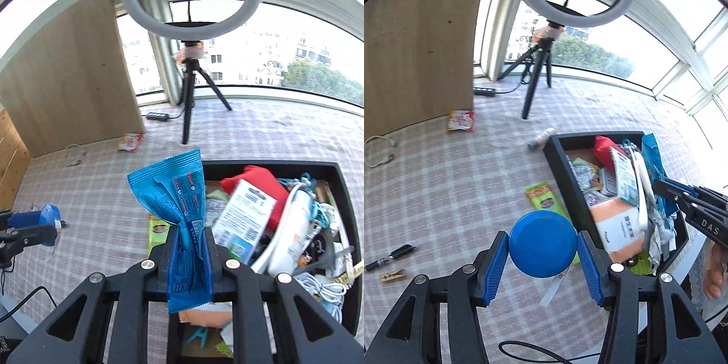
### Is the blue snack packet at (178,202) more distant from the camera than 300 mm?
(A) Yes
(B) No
B

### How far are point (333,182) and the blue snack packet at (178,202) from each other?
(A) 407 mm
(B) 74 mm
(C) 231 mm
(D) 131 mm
A

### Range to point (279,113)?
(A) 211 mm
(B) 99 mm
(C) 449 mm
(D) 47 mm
C

